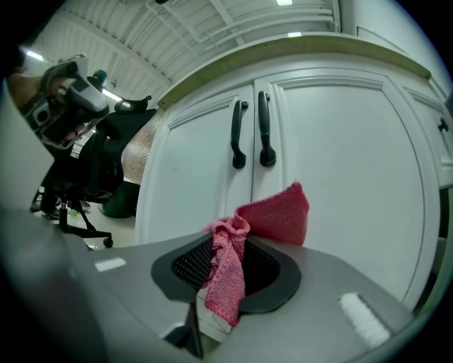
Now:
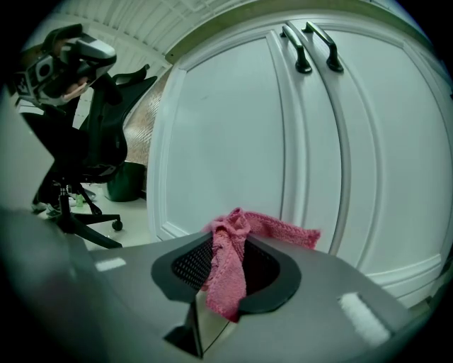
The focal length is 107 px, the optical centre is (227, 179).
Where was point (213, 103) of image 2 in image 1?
[178, 179]
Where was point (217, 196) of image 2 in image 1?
hidden
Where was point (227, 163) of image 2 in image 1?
[181, 231]
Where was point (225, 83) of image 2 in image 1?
[188, 161]
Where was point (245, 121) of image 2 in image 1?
[192, 205]
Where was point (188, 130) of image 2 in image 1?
[163, 194]
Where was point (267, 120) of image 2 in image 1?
[203, 209]
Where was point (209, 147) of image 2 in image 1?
[173, 214]
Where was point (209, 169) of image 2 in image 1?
[172, 231]
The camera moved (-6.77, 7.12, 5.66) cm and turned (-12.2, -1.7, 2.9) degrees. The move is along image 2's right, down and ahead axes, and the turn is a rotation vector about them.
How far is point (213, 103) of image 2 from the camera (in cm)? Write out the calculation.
In image 1: (178, 179)
Lens distortion: too large to triangulate
Estimated depth ≈ 13.4 cm
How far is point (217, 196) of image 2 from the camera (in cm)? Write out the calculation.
In image 1: hidden, so can't triangulate
Estimated depth ≈ 12.4 cm
